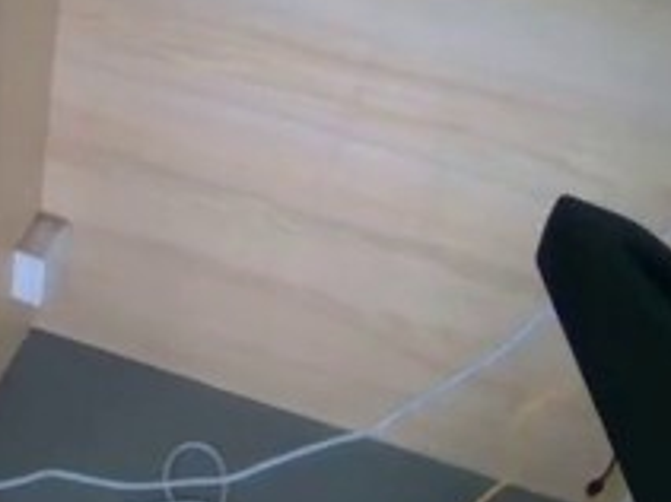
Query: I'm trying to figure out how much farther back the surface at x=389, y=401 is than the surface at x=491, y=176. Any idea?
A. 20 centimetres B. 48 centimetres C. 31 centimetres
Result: A.
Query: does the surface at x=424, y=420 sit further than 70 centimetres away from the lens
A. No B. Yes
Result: B.
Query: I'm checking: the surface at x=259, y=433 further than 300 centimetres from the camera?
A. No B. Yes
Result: A.
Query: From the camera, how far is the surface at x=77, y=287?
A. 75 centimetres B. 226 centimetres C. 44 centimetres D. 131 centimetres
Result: D.
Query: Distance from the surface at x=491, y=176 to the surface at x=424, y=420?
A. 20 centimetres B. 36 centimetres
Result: B.
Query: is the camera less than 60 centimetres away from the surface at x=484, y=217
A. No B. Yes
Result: A.
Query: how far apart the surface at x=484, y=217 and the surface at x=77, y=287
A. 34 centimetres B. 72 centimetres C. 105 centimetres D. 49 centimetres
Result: D.
